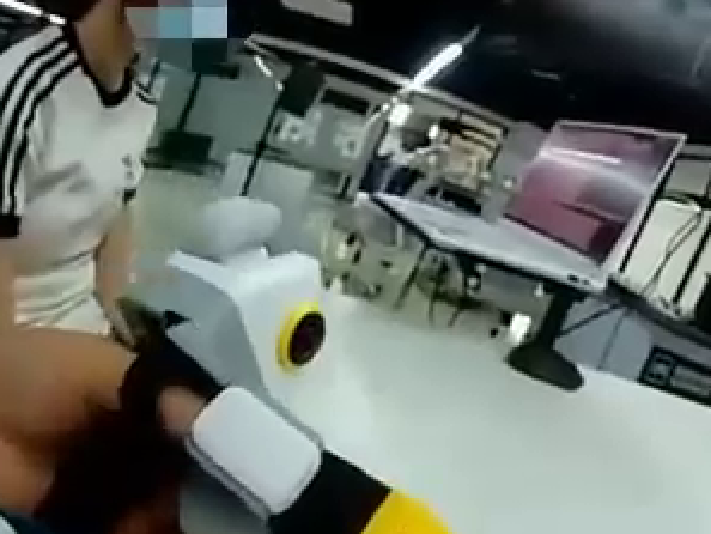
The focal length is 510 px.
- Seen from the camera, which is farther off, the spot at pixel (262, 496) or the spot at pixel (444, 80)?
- The spot at pixel (444, 80)
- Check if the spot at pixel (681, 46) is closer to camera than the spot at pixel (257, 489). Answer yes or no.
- No
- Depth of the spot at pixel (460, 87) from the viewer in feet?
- Around 17.9 ft
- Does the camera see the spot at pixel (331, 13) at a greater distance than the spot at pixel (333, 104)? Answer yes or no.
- No
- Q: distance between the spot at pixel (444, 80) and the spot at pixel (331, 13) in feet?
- Around 5.1 ft
